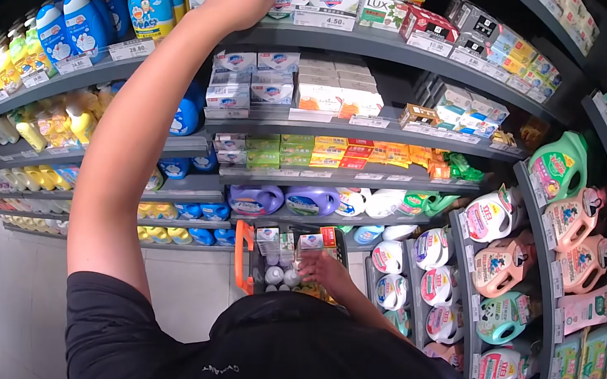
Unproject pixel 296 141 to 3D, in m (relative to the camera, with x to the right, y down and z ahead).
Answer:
(-0.019, -0.141, 0.739)

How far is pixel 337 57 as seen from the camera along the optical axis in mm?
635

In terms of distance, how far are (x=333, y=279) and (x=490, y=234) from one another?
67.2cm

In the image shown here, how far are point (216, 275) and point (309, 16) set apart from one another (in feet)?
4.87

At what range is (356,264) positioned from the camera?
1.82 metres

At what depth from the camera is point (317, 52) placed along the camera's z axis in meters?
0.63

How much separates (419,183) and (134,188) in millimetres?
930

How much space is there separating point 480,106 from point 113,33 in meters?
0.97

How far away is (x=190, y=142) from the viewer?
630 mm

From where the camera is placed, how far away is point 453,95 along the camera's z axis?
1.886 ft

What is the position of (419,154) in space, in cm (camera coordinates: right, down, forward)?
(44.5, -13.5, 90.2)

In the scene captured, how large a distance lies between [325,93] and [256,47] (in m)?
0.19

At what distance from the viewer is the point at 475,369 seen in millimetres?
614

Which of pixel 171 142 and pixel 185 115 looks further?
pixel 171 142

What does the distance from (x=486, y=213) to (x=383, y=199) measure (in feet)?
1.57

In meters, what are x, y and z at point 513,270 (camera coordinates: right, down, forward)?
(0.718, 0.257, 0.610)

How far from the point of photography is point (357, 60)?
0.64 m

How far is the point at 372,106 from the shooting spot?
0.57m

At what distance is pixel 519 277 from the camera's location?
58.5 cm
